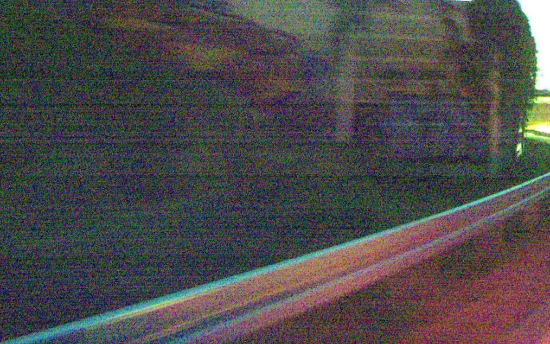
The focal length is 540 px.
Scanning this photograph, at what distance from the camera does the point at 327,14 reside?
12333 millimetres

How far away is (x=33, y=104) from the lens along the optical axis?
21.3ft

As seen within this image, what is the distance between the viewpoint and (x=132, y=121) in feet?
24.0

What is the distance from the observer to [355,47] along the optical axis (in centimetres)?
1263

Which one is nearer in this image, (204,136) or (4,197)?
(4,197)

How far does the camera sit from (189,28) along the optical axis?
1151cm

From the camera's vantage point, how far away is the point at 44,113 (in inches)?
259

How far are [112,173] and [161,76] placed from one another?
188 inches

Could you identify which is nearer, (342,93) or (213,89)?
(213,89)

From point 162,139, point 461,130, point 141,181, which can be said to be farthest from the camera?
point 461,130

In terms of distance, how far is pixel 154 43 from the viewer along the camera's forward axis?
11321mm

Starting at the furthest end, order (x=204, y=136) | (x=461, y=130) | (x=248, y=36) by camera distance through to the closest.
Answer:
1. (x=461, y=130)
2. (x=248, y=36)
3. (x=204, y=136)

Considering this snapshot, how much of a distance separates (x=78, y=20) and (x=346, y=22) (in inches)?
237

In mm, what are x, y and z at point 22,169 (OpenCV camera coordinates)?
(-2435, -18, 5053)

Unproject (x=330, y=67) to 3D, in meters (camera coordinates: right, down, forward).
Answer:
(1.28, -2.35, 12.50)

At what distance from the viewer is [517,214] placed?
8.67 metres

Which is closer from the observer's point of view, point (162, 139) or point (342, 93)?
point (162, 139)

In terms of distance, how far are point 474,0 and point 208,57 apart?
669cm

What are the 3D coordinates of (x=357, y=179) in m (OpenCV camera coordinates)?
(1.26, 0.10, 8.48)

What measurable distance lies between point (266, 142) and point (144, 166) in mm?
2649

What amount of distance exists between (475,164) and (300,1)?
5.89m

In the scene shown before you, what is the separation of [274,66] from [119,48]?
3.49m

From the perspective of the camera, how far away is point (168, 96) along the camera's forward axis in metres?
8.25
